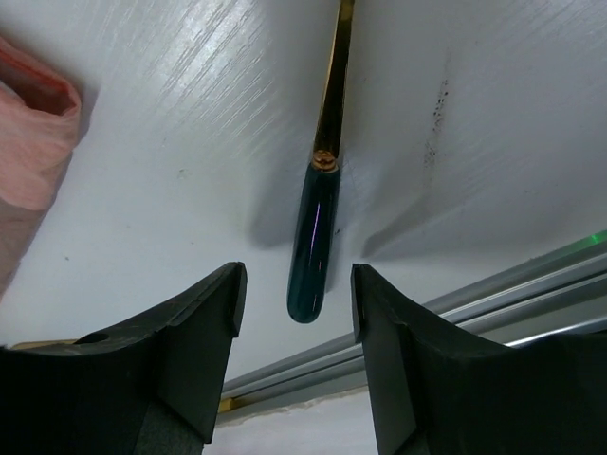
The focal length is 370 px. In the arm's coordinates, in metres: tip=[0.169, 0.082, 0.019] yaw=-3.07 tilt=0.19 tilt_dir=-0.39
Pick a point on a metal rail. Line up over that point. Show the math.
Metal rail: pixel (474, 294)
Going straight down, the gripper lands at: (298, 268)
Gap right in the image: about 0.076 m
Gap up in the image: about -0.019 m
Image right, in the arm's axes = (cos(yaw), sin(yaw)) = (cos(-3.07), sin(-3.07)) = (-0.997, -0.072)
Image up, in the arm's axes = (-sin(yaw), cos(yaw)) = (0.072, -0.997)
Move = gap right * image right + gap up * image up = 0.076 * (-0.997, -0.072) + (-0.019) * (0.072, -0.997) = (-0.077, 0.013) m
New position = tip + move = (0.169, 0.082) + (-0.077, 0.013) = (0.092, 0.095) m
Distance to move = sqrt((-0.077)^2 + 0.013^2) = 0.078 m
Lined up to begin with (within 0.02 m)? 0.078 >= 0.02, so no
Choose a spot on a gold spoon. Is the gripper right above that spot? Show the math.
Gold spoon: pixel (313, 242)
Going straight down, the gripper lands at: (298, 268)
Gap right in the image: about 0.005 m
Gap up in the image: about 0.016 m
Image right, in the arm's axes = (cos(yaw), sin(yaw)) = (cos(-3.07), sin(-3.07)) = (-0.997, -0.072)
Image up, in the arm's axes = (-sin(yaw), cos(yaw)) = (0.072, -0.997)
Move = gap right * image right + gap up * image up = 0.005 * (-0.997, -0.072) + 0.016 * (0.072, -0.997) = (-0.004, -0.016) m
New position = tip + move = (0.169, 0.082) + (-0.004, -0.016) = (0.165, 0.066) m
Distance to move = sqrt((-0.004)^2 + (-0.016)^2) = 0.016 m
Lined up (within 0.02 m)? 0.016 < 0.02, so yes
